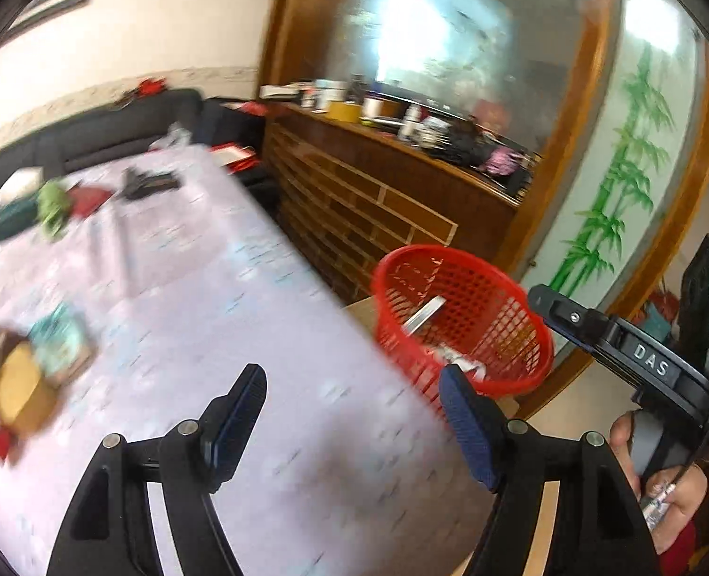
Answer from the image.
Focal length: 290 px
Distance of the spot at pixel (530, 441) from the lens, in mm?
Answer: I'd say 62 millimeters.
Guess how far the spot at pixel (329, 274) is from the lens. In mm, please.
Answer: Around 980 millimeters.
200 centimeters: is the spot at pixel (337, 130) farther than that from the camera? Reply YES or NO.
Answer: NO.
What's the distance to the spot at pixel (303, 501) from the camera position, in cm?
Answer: It's roughly 14.8 centimeters from the lens.
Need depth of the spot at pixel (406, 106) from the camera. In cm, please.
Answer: That's 73.3 centimeters.
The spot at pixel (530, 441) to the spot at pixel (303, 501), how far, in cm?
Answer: Around 15.2 centimeters.
